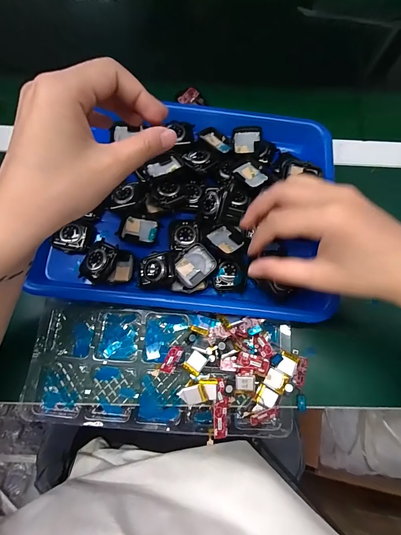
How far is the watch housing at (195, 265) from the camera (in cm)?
30.1
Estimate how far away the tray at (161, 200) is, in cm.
33.0
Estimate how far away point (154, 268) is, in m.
0.29
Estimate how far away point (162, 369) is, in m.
0.27
